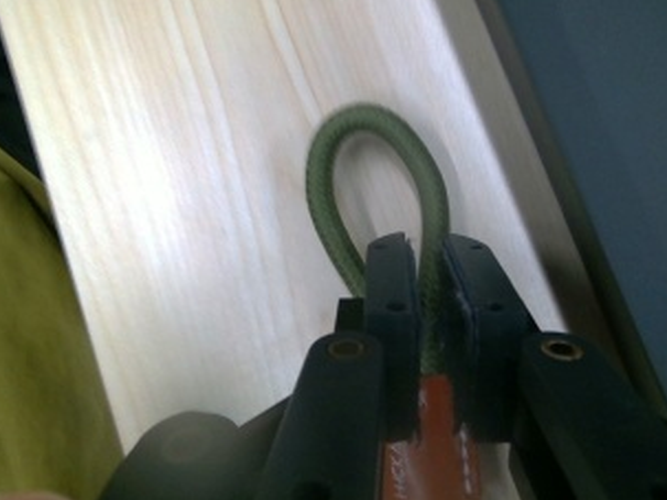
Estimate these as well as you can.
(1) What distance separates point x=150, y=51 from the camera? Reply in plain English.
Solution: Point x=150, y=51 is at a depth of 0.142 m.
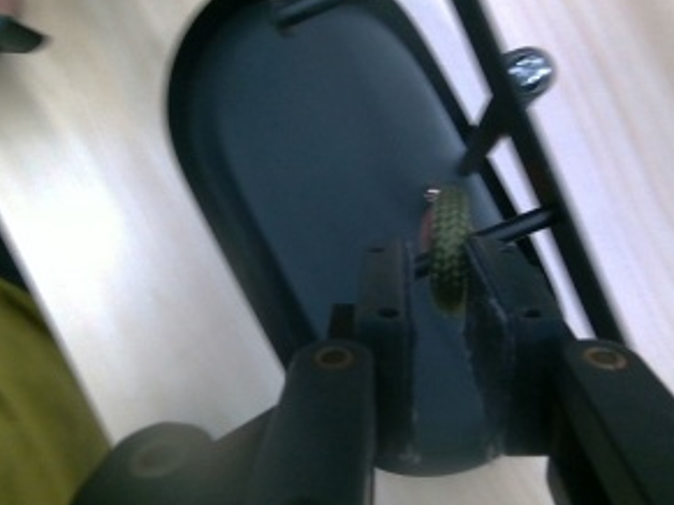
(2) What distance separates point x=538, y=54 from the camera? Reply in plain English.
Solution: Point x=538, y=54 is at a depth of 0.114 m.
